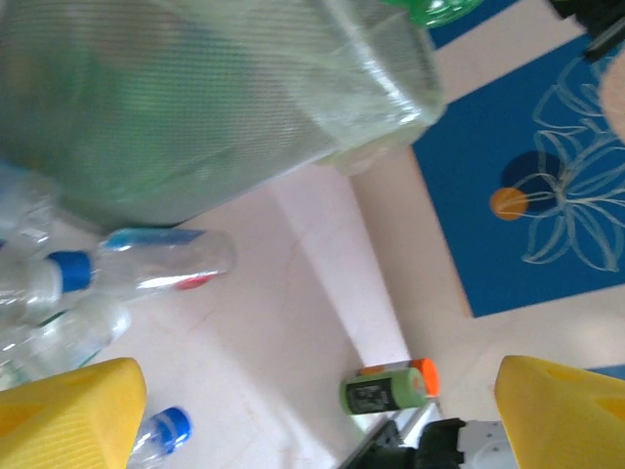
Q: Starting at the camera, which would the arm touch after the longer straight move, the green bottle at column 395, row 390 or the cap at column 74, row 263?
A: the green bottle
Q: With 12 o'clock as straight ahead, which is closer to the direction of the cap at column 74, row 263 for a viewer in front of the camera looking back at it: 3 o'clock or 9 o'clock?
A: 3 o'clock
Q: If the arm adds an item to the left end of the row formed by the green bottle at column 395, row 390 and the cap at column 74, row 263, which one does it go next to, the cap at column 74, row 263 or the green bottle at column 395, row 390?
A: the cap
